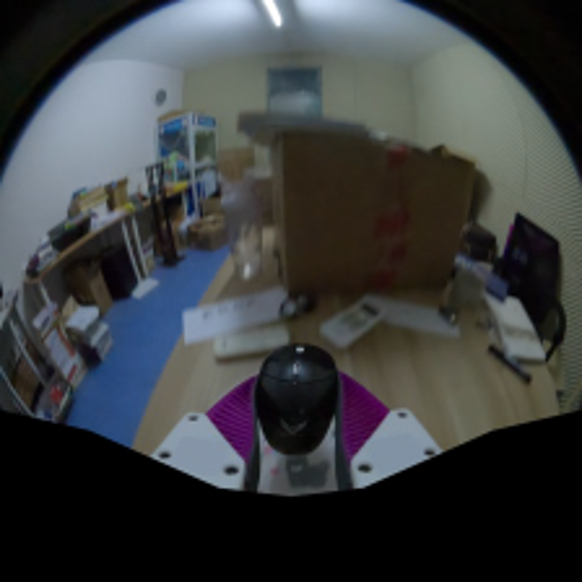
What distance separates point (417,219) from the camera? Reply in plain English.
Somewhere near 38.1 cm.
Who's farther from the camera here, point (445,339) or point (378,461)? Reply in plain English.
I think point (445,339).
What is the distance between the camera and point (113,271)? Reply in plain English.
Roughly 159.7 cm from the viewpoint.
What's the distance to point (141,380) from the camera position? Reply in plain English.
Approximately 99.9 cm.
